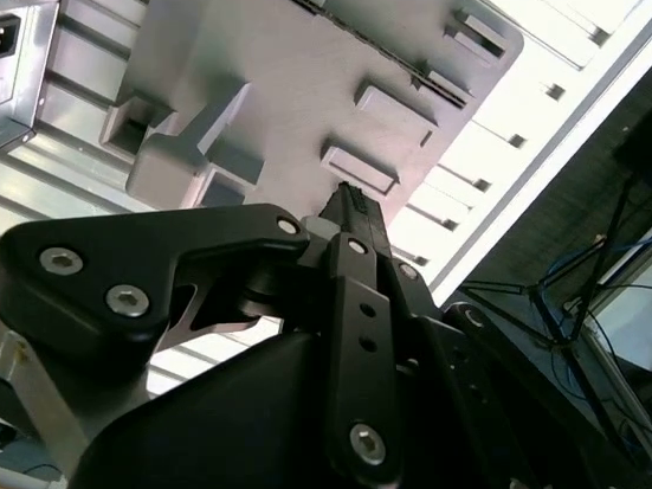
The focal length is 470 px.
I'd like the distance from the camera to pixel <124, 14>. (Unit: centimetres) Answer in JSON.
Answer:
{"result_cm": 29.8}
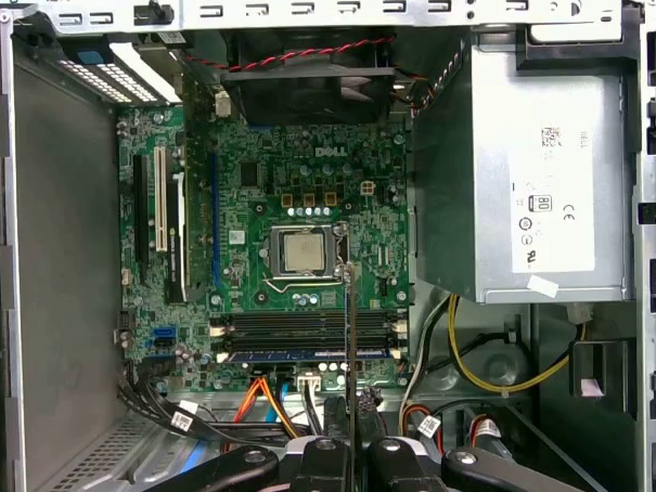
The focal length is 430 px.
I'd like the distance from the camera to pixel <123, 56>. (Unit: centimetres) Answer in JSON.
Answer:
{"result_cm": 26.1}
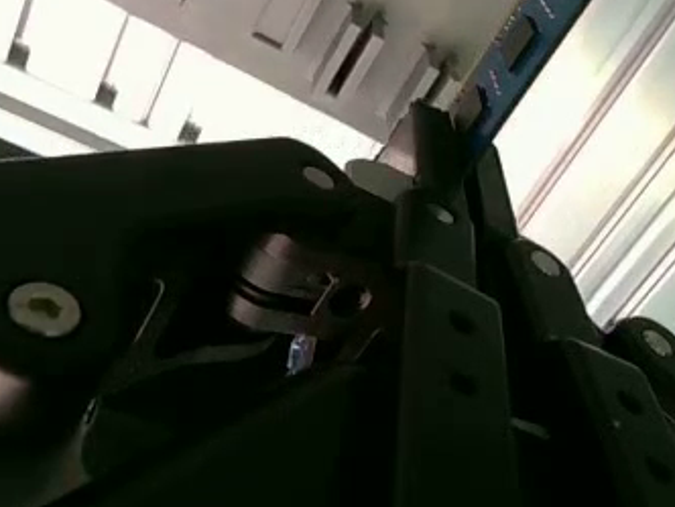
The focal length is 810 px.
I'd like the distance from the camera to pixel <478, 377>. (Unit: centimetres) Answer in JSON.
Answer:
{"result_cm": 8.9}
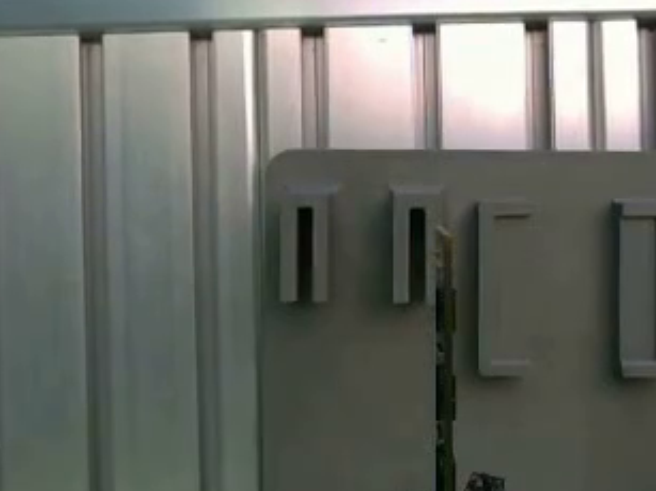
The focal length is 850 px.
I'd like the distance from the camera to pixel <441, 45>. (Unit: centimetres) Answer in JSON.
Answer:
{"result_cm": 29.2}
